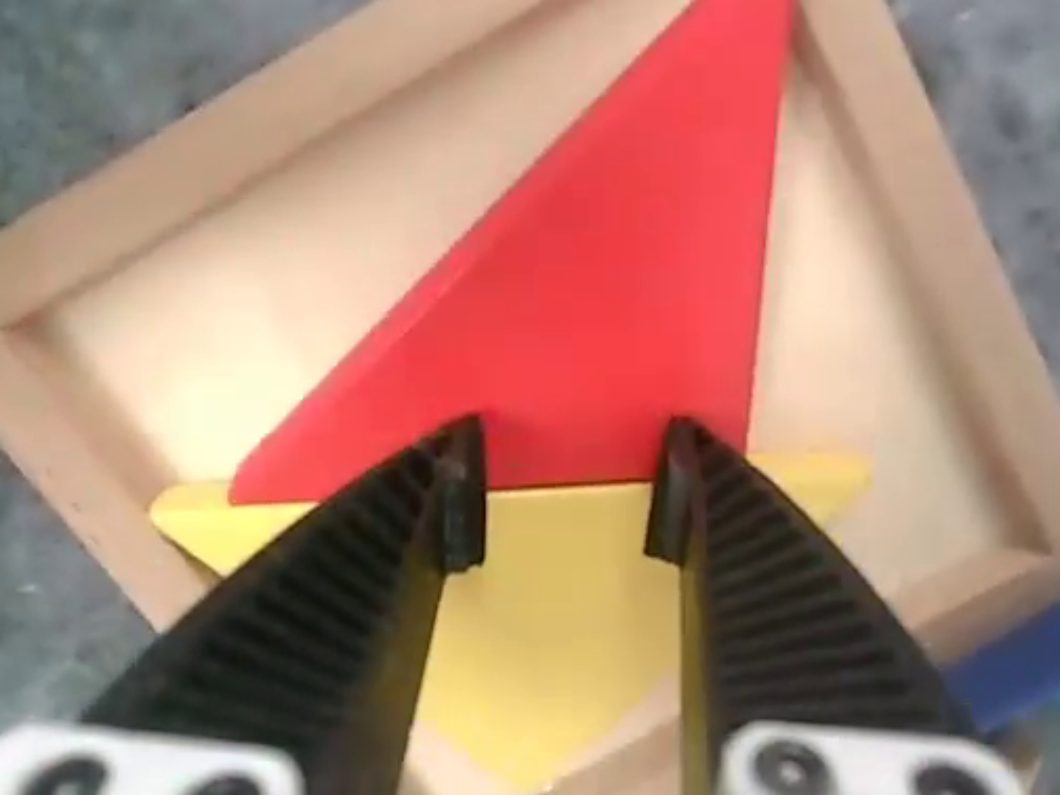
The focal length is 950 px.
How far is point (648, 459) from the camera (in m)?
0.133
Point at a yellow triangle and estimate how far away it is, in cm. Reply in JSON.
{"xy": [554, 636], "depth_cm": 14.0}
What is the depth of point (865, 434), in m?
0.137
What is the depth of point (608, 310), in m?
0.124
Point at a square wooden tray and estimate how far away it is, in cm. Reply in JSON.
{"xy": [144, 324], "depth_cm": 12.6}
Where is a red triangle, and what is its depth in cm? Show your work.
Pixel: (592, 314)
Opposite edges: (496, 204), (740, 443)
Span in the image = √((740 - 496)² + (443 - 204)²) = 342 px
Real span ≈ 4.8 cm
Distance = focal length × real span / span in the image = 950 × 4.8 / 342 = 13.3 cm
